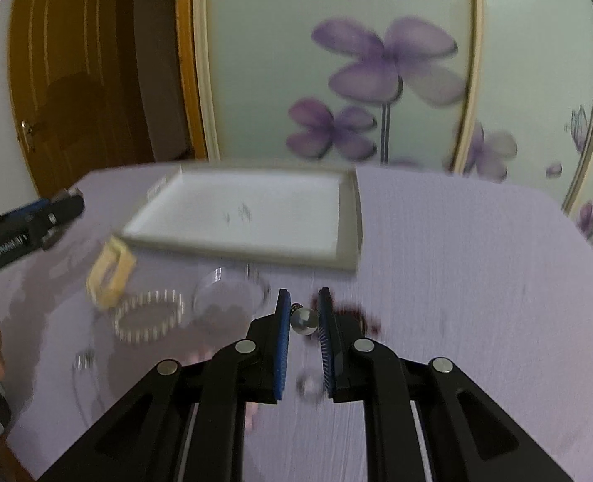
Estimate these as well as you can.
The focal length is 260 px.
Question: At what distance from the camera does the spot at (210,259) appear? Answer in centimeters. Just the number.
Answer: 26.1

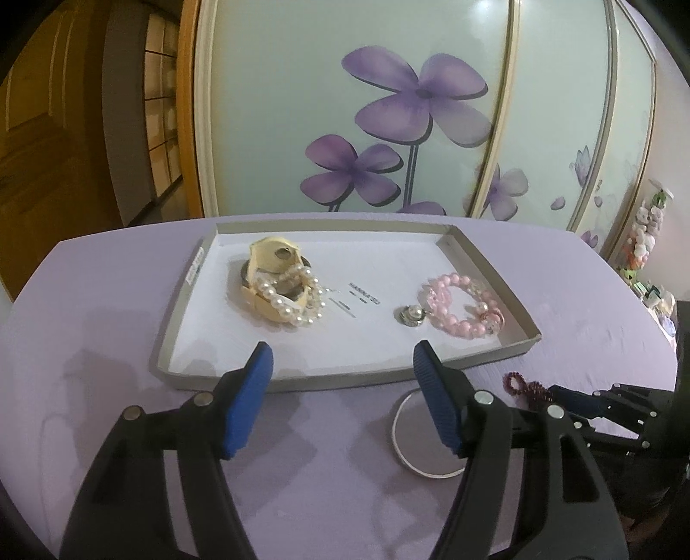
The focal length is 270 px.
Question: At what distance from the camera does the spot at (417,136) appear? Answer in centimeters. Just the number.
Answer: 61.8

